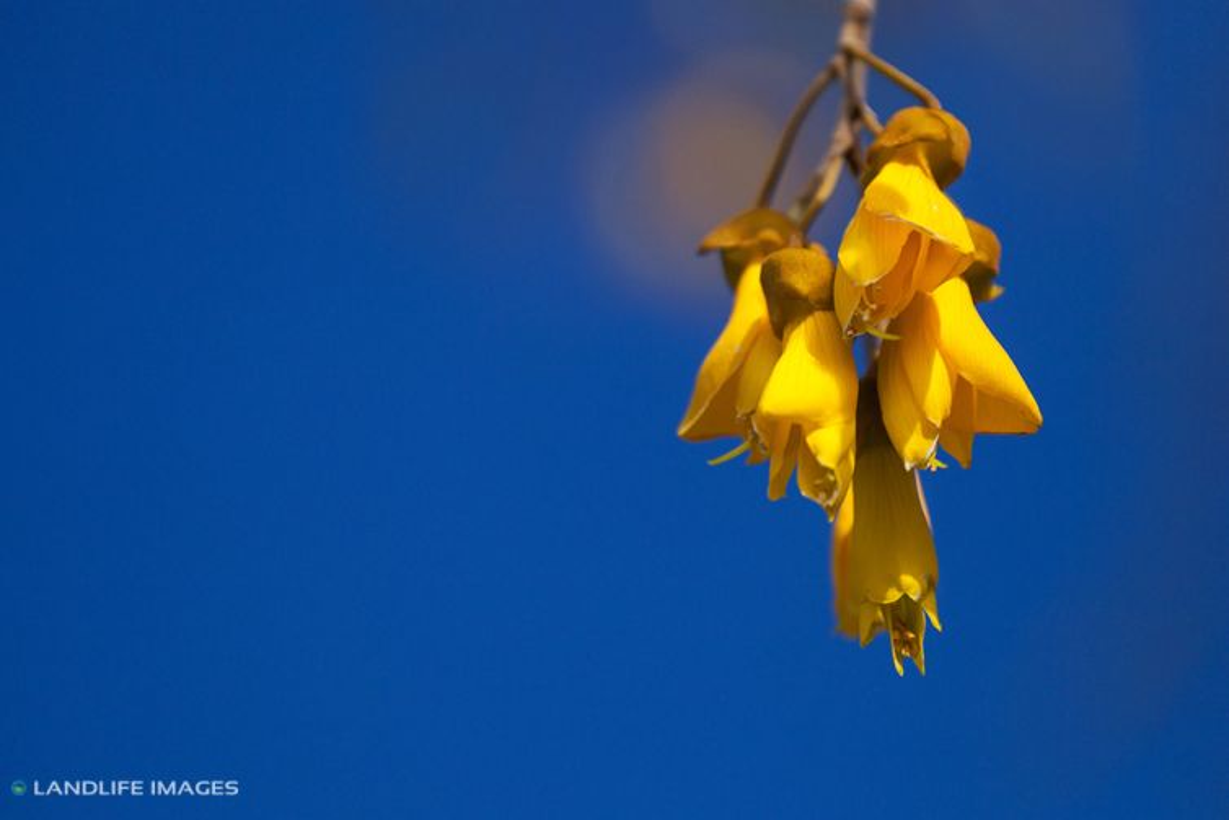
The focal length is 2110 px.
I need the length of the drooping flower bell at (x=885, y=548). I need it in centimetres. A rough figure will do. 4 cm
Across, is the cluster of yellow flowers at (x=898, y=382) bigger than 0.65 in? yes
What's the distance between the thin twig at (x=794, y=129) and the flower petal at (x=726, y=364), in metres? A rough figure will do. 0.05 m
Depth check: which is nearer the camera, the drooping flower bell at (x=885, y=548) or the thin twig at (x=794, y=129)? the drooping flower bell
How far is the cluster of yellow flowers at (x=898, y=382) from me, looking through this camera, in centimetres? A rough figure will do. 28 cm
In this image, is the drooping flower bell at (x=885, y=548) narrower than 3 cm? yes
